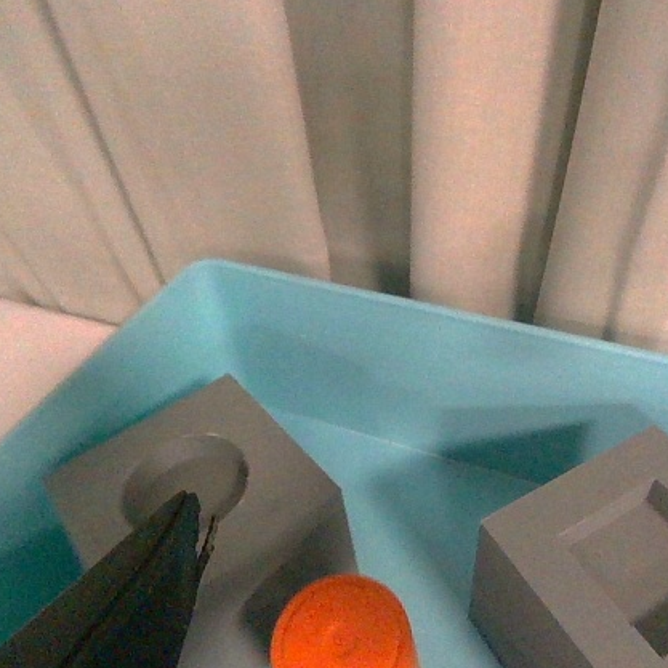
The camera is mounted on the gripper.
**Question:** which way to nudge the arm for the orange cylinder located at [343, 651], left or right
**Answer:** left

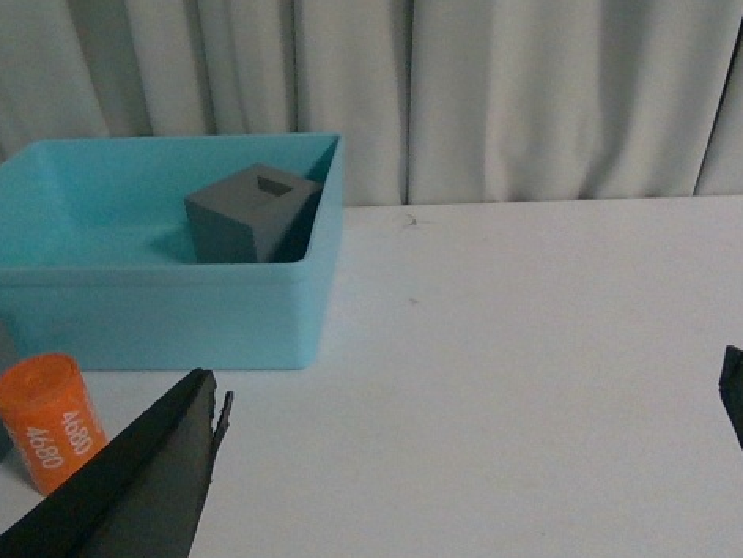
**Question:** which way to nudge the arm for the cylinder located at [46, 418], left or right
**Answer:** left

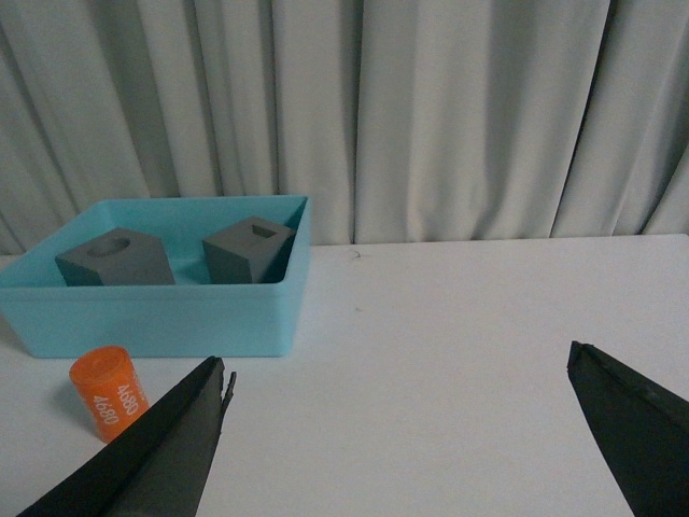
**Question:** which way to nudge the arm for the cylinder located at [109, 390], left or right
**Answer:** left

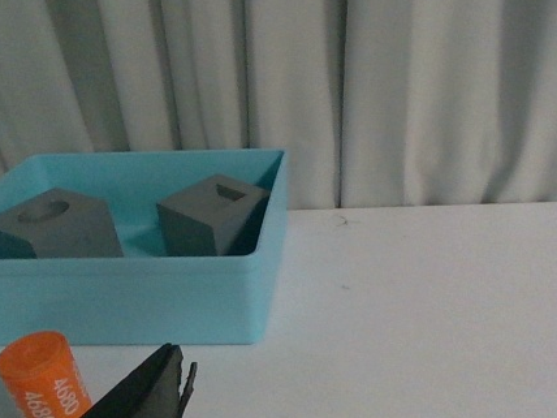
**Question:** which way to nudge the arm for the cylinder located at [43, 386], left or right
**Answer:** left

